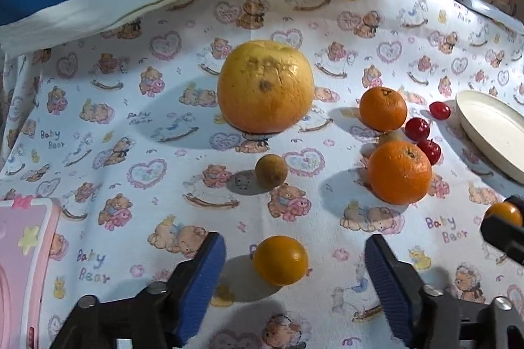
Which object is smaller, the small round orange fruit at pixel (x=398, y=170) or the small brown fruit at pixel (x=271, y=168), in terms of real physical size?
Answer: small brown fruit
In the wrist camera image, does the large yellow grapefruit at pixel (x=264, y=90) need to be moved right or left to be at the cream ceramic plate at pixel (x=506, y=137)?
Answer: right
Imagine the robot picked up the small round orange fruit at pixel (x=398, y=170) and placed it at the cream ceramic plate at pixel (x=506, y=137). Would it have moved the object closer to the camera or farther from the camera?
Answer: farther
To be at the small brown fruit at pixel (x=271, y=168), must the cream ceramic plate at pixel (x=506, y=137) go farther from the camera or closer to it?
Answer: closer
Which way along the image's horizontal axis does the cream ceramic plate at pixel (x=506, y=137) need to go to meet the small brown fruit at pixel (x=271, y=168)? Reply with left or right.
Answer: left
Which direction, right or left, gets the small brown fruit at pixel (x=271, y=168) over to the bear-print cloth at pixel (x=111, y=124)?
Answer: left
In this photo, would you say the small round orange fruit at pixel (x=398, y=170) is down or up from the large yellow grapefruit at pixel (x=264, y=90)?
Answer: down
